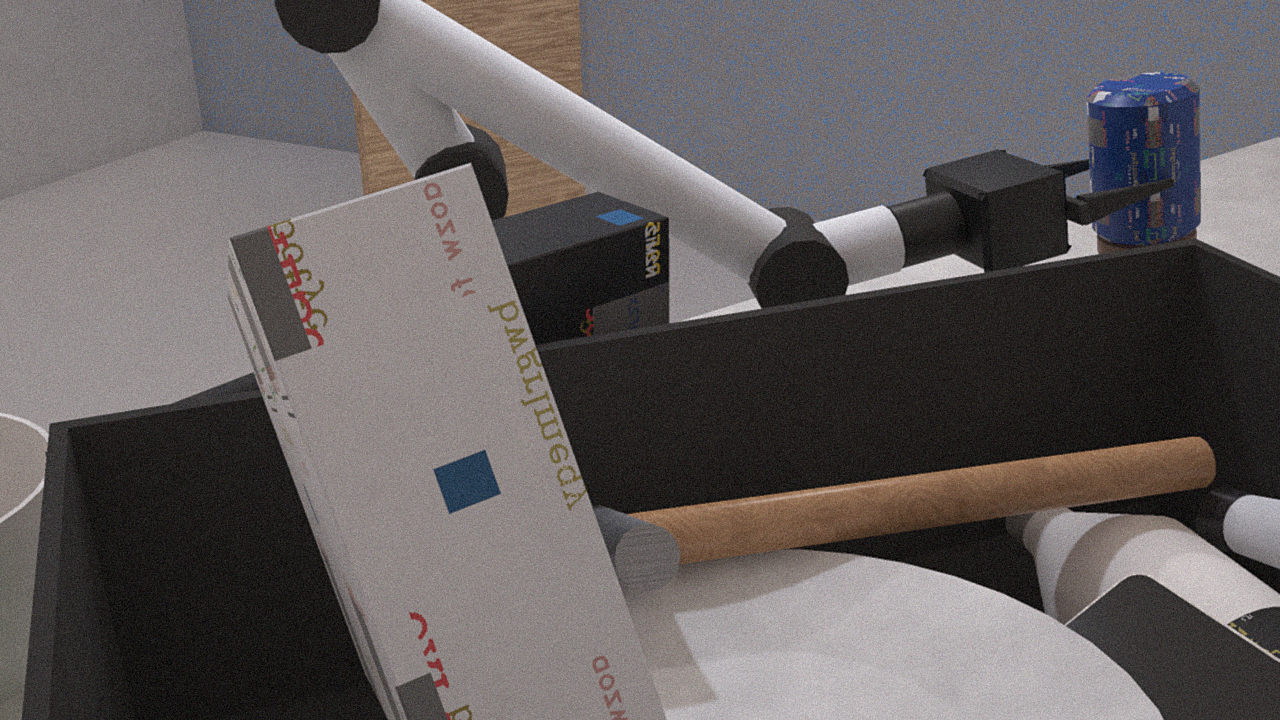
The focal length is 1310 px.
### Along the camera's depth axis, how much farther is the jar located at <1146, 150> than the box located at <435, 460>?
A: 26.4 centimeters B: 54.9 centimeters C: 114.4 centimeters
B: 54.9 centimeters

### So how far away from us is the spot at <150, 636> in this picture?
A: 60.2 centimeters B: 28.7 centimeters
A: 60.2 centimeters

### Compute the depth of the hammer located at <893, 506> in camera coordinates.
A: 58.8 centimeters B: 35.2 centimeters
A: 58.8 centimeters

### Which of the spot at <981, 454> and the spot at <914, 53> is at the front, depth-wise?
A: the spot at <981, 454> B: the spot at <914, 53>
A: the spot at <981, 454>

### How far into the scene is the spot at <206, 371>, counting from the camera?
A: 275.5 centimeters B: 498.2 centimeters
A: 275.5 centimeters

